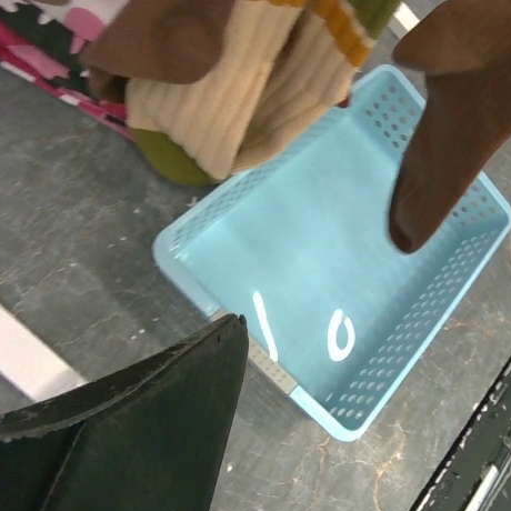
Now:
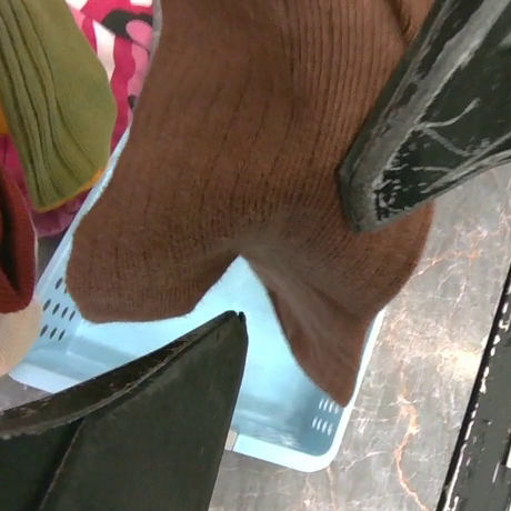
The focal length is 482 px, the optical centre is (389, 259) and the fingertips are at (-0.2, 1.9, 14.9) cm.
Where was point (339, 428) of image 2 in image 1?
[370, 415]
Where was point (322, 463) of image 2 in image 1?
[350, 437]
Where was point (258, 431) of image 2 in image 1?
[307, 387]
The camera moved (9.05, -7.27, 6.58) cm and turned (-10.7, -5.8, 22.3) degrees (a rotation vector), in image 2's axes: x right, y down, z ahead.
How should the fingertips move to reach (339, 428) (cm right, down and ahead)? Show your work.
Same point in image 1: (370, 415)
Lens distortion: small
Corrected for the turn = (370, 415) rotated by (10.7, 5.8, -22.3) degrees = (459, 309)
Parallax in x = 459 - 339 = 120 px
Pixels from centre = 459 - 389 = 70 px
Depth = (focal length * move right - pixels from centre * move ahead) / parallax = (482 * 9.05 - 70 * 6.58) / 120 = (4362.1 - 460.6) / 120 = 3901.5 / 120 = 32.5 cm
Right of the camera = (x - centre x) * depth / focal length = (339 - 389) * 32.5 / 482 = -3.4 cm
Down from the camera = (y - centre y) * depth / focal length = (428 - 259) * 32.5 / 482 = 11.4 cm
From the fingertips = (right, down, depth) - fingertips = (-3.4, 11.4, 32.5) - (-0.2, 1.9, 14.9) = (-3.2, 9.5, 17.6) cm
Is that point where the fingertips would close? no
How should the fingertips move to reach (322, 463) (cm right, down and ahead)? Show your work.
Same point in image 1: (350, 437)
Lens distortion: small
Corrected for the turn = (350, 437) rotated by (10.7, 5.8, -22.3) degrees = (449, 335)
Parallax in y = 335 - 463 = -128 px
Pixels from centre = 335 - 259 = 76 px
Depth = (focal length * move down - pixels from centre * move ahead) / parallax = (482 * (-7.27) - 76 * 6.58) / (-128) = (-3504.14 - 500.08) / (-128) = -4004.22 / (-128) = 31.3 cm
Right of the camera = (x - centre x) * depth / focal length = (322 - 389) * 31.3 / 482 = -4.4 cm
Down from the camera = (y - centre y) * depth / focal length = (463 - 259) * 31.3 / 482 = 13.2 cm
From the fingertips = (right, down, depth) - fingertips = (-4.4, 13.2, 31.3) - (-0.2, 1.9, 14.9) = (-4.2, 11.3, 16.4) cm
Is that point where the fingertips would close? no
